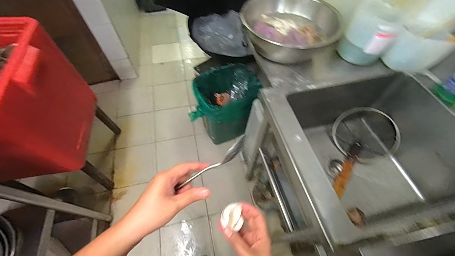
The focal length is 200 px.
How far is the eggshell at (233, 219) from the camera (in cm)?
37.3
